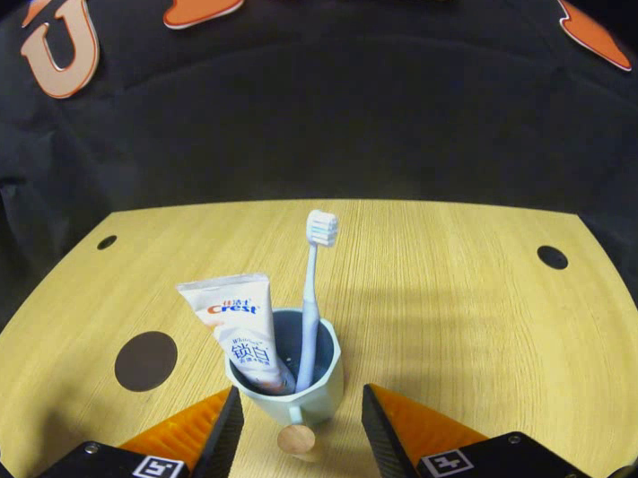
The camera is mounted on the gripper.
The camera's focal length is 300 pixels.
Q: If I'm looking through this camera, how far away is the spot at pixel (50, 237)?
Options: 0.105 metres | 0.221 metres | 0.985 metres | 0.467 metres
A: 0.467 metres
Q: What is the depth value of the spot at pixel (385, 140)?
Options: 0.373 metres | 0.255 metres
A: 0.373 metres
Q: The spot at pixel (478, 305) is how far from the camera?
Options: 0.494 metres | 0.163 metres | 0.284 metres | 0.094 metres
A: 0.284 metres
